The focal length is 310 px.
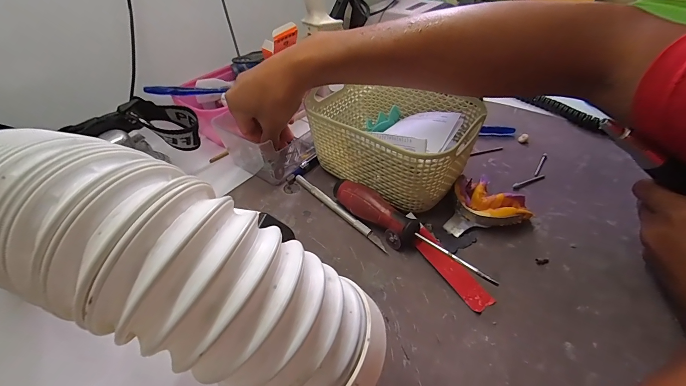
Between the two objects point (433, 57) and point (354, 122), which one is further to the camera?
point (354, 122)

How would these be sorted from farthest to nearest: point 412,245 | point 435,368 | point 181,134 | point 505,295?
point 181,134 > point 412,245 > point 505,295 > point 435,368

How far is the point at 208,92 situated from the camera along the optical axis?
42.0 centimetres

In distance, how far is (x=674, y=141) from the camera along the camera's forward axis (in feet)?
0.685

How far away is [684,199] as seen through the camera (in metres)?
0.221

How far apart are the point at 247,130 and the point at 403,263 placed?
22.5 cm

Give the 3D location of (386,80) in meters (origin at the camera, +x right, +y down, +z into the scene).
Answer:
(0.040, -0.104, 0.285)

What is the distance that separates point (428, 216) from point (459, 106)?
120 millimetres

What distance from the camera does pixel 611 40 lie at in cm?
22.0

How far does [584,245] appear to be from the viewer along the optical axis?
27.2 centimetres

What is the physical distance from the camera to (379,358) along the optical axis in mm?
126

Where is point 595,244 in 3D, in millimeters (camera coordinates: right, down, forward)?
(221, 46, 272)

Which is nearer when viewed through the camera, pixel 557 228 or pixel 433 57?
pixel 433 57

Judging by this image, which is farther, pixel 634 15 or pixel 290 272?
pixel 634 15

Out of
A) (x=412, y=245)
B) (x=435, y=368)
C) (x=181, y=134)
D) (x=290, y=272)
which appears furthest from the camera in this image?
(x=181, y=134)

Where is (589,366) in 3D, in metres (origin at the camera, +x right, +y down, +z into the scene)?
(0.162, 0.114, 0.204)

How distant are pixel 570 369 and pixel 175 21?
56.8 centimetres

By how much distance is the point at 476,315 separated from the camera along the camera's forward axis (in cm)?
23.4

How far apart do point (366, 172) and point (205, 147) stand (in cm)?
24.5

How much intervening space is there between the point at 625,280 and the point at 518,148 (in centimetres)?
17.9

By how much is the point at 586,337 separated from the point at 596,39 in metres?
0.212

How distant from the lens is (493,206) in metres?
0.287

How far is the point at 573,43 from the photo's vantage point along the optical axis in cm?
22.6
